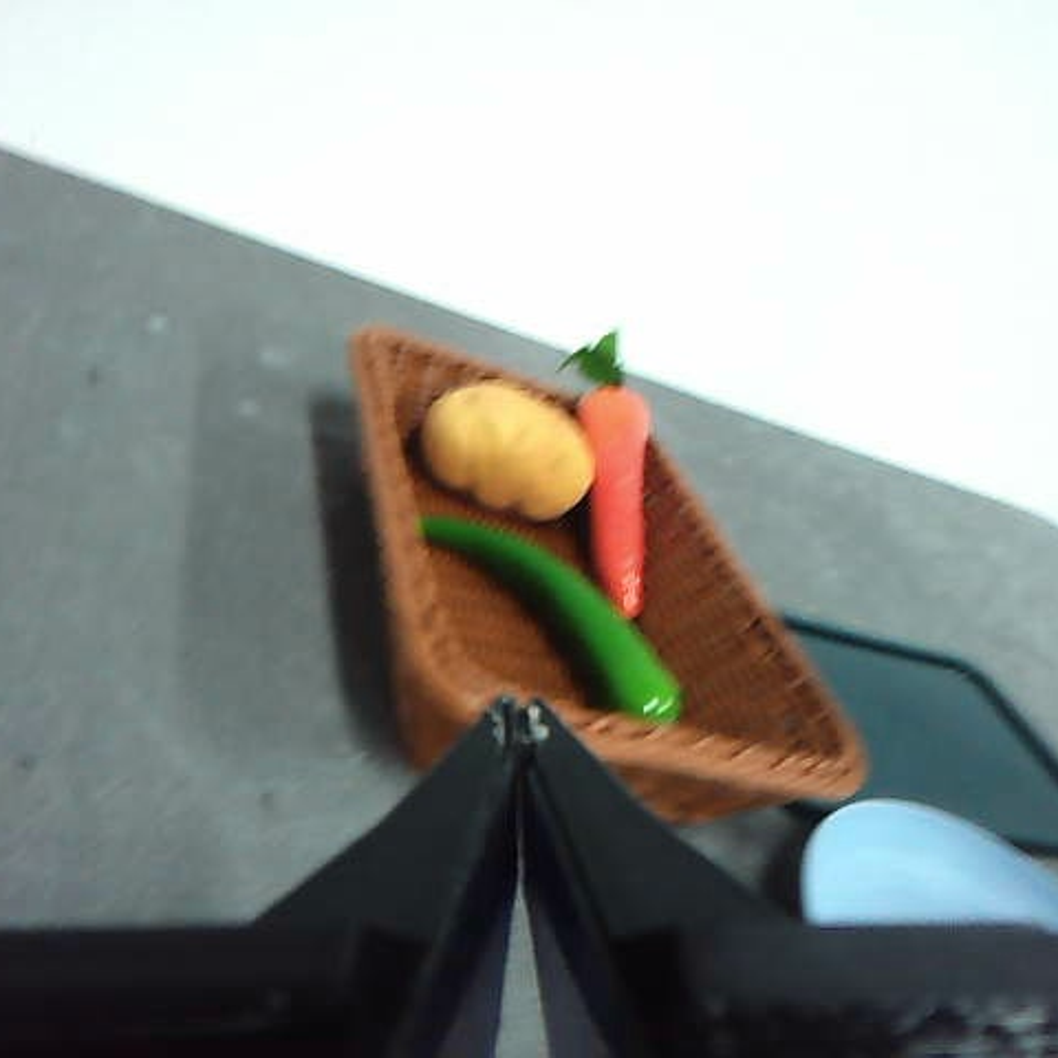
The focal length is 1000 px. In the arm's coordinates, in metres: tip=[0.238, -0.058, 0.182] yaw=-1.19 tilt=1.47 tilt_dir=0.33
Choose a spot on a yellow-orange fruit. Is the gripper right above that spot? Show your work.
Yellow-orange fruit: pixel (508, 448)
Going straight down, the gripper lands: below the picture
Gap right in the picture ≈ 0.040 m
Gap up in the picture ≈ 0.355 m
Picture right, in the arm's axes = (cos(yaw), sin(yaw)) = (cos(-1.19), sin(-1.19)) = (0.372, -0.928)
Picture up, in the arm's axes = (-sin(yaw), cos(yaw)) = (0.928, 0.372)
Move = gap right × picture right + gap up × picture up = 0.040 × (0.372, -0.928) + 0.355 × (0.928, 0.372) = (0.344, 0.095) m
Target = tip + move = (0.238, -0.058) + (0.344, 0.095) = (0.582, 0.037) m
Distance to move = √(0.344² + 0.095²) = 0.357 m
Lined up (within 0.02 m)? 0.357 ≥ 0.02, so no
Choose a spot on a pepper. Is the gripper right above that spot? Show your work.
Pepper: pixel (558, 609)
Going straight down, the gripper lands: below the picture
Gap right in the picture ≈ 0.078 m
Gap up in the picture ≈ 0.270 m
Picture right, in the arm's axes = (cos(yaw), sin(yaw)) = (cos(-1.19), sin(-1.19)) = (0.372, -0.928)
Picture up, in the arm's axes = (-sin(yaw), cos(yaw)) = (0.928, 0.372)
Move = gap right × picture right + gap up × picture up = 0.078 × (0.372, -0.928) + 0.270 × (0.928, 0.372) = (0.280, 0.028) m
Target = tip + move = (0.238, -0.058) + (0.280, 0.028) = (0.518, -0.030) m
Distance to move = √(0.280² + 0.028²) = 0.281 m
Lined up (within 0.02 m)? 0.281 ≥ 0.02, so no
